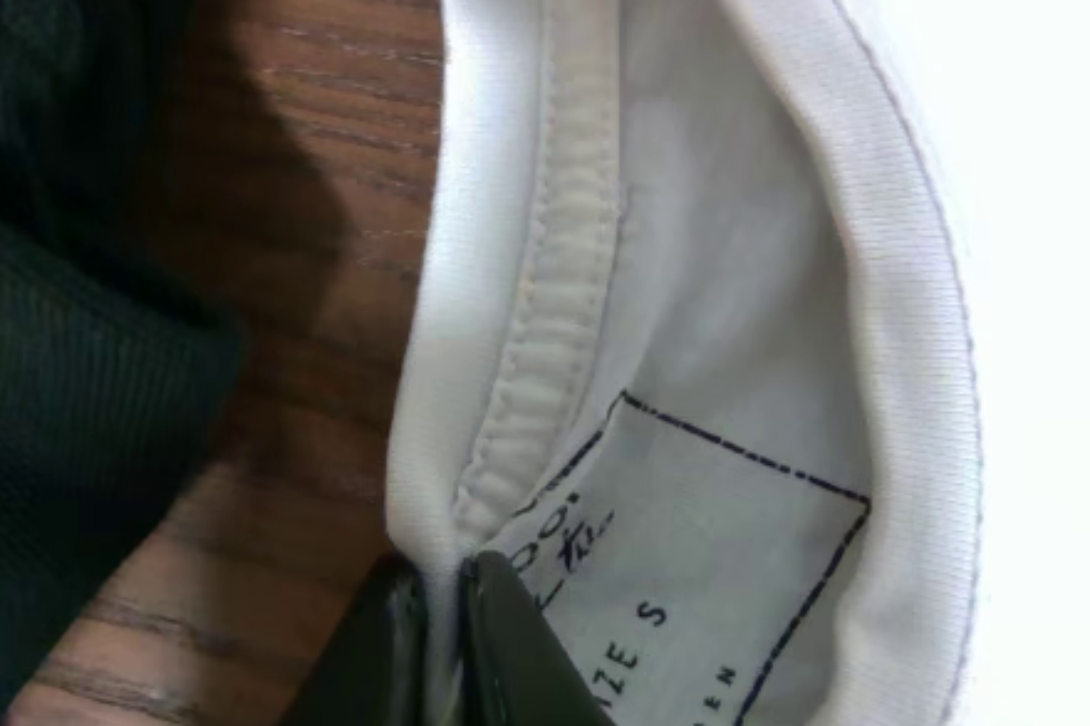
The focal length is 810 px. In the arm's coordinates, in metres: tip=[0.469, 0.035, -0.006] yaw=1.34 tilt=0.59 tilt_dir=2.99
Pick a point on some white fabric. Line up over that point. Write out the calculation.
White fabric: at (972, 21)
Where the gripper would land: (435, 595)
Gap right in the image ≈ 0.067 m
Gap up in the image ≈ 0.071 m
Image right, in the arm's axes = (cos(yaw), sin(yaw)) = (cos(1.34), sin(1.34)) = (0.229, 0.973)
Image up, in the arm's axes = (-sin(yaw), cos(yaw)) = (-0.973, 0.229)
Move = gap right · image right + gap up · image up = 0.067 · (0.229, 0.973) + 0.071 · (-0.973, 0.229) = (-0.054, 0.081) m
New position = tip + move = (0.469, 0.035) + (-0.054, 0.081) = (0.415, 0.116) m
Length of the move = √((-0.054)² + 0.081²) = 0.097 m
Already lined up (within 0.02 m)? 0.097 ≥ 0.02, so no
